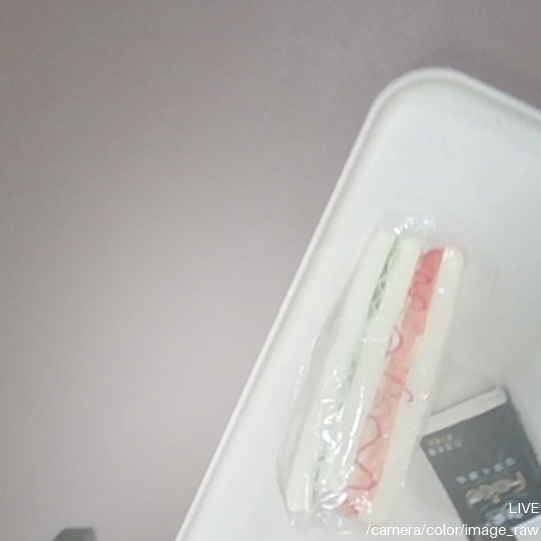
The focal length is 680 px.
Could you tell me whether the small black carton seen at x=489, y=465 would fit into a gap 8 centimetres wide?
yes
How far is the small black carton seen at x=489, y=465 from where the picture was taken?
It's roughly 34.4 centimetres from the lens.
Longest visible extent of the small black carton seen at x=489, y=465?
It measures roughly 6.9 centimetres.
